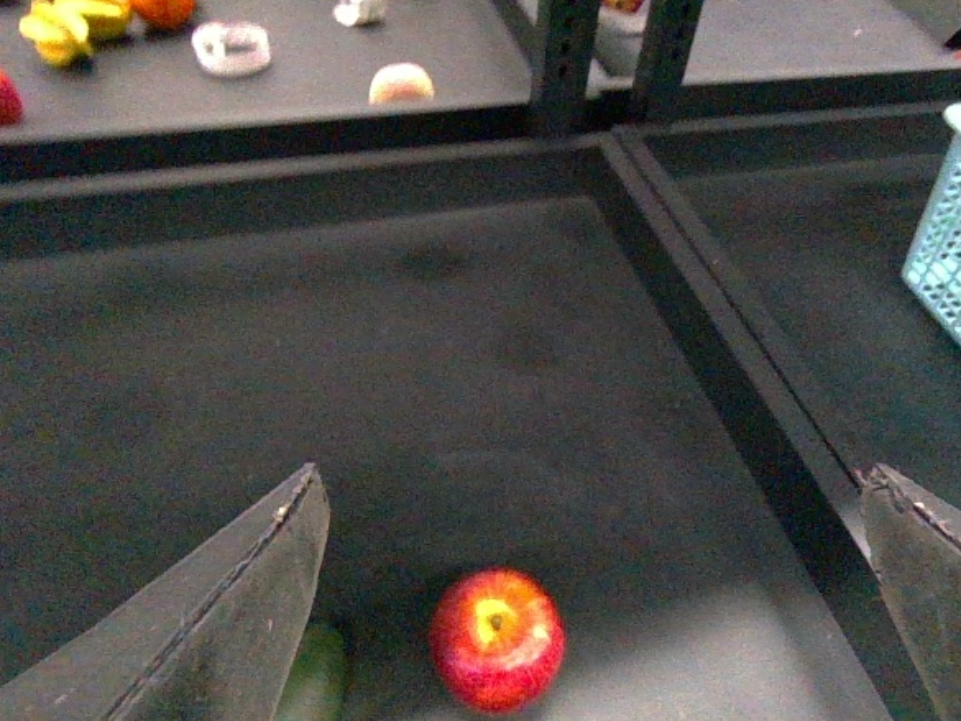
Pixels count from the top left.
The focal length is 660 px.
If the robot exchanged the positions of the apple at (496, 639) and the green fruit at (314, 675), would the apple at (496, 639) appear on the right or left of the green fruit at (314, 675)?

left

To push the green fruit at (314, 675) off the nearer of the photo's left and right edges, which side of it do I poke, left or right?

right

